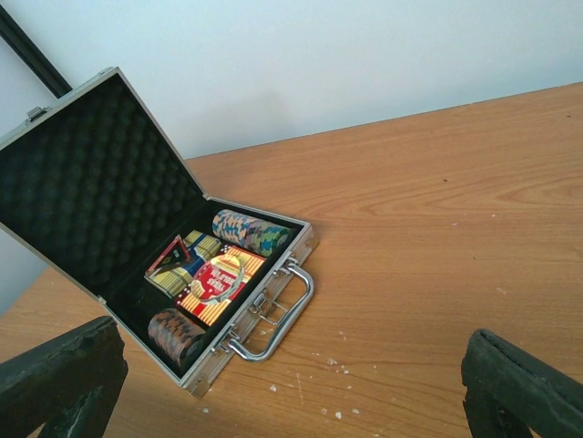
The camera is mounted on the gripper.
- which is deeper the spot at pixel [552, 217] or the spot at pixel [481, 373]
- It's the spot at pixel [552, 217].
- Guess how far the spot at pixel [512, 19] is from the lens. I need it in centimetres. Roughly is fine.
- 42 cm.
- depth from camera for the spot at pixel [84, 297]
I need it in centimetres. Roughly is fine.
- About 54 cm from the camera.
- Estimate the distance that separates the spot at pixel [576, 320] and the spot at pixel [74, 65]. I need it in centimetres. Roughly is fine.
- ~88 cm
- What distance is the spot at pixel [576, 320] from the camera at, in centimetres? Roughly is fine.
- The spot at pixel [576, 320] sits about 25 cm away.
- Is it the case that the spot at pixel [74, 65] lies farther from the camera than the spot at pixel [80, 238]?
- Yes.
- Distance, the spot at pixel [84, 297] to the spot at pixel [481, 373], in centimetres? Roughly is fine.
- Around 59 cm, point to point.
